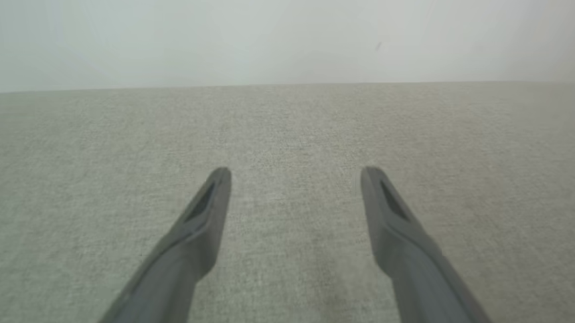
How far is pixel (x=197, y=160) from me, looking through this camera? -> Its depth is about 194mm.
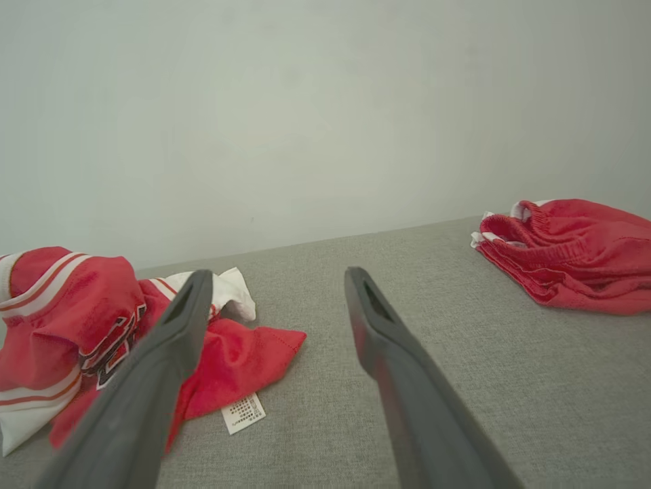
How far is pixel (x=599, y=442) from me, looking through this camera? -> Its depth is about 179mm.
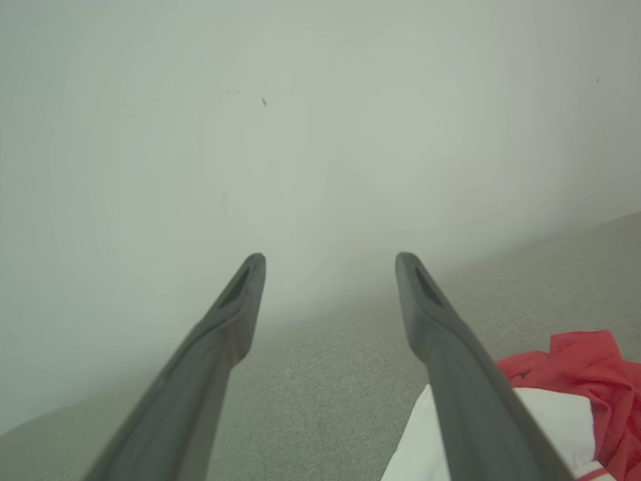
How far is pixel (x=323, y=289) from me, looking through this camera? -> Its depth is about 536mm.
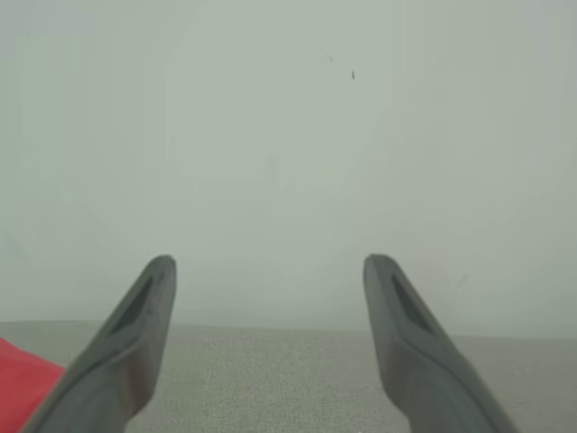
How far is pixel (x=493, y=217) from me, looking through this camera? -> Its depth is about 611mm.
